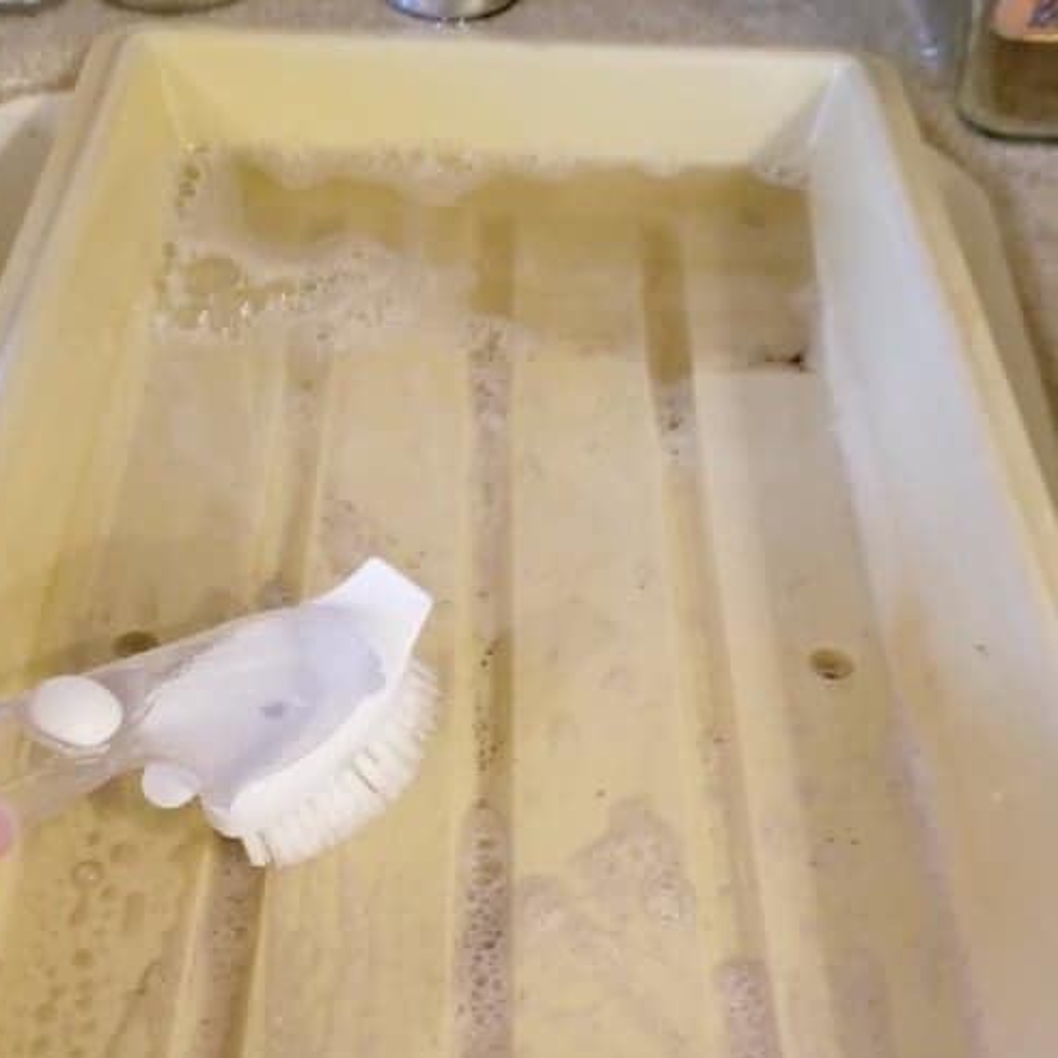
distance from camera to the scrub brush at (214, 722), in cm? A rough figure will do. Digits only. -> 60
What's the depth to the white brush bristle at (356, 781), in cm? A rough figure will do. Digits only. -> 61
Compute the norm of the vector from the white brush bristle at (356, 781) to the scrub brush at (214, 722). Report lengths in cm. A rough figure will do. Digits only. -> 4
